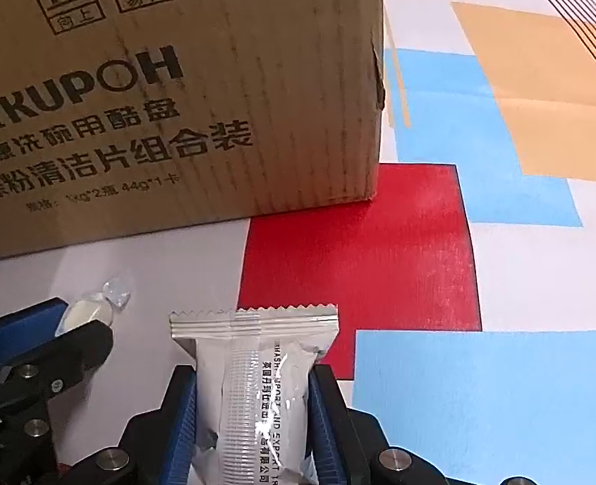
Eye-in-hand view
> Identify the one closer to the camera: the spot at (218, 466) or the spot at (594, 323).
the spot at (218, 466)
> how far away is the spot at (140, 318) from the camera in this shot
[m]
0.172 metres
> How far is the spot at (172, 474) from me, looking through this camera (m)?
0.076 metres
> Work out how much farther the spot at (489, 375) lies from the camera than the spot at (5, 416) does. [m]
0.051 metres
> depth of the spot at (19, 258)
[m]
0.197 metres
> I need the actual distance from the spot at (489, 375) to the spot at (172, 474), not the on-screen one. [m]
0.119 metres
> How far apart are the spot at (5, 416) and the spot at (140, 318) in real space, point to point (m)?
0.081 metres
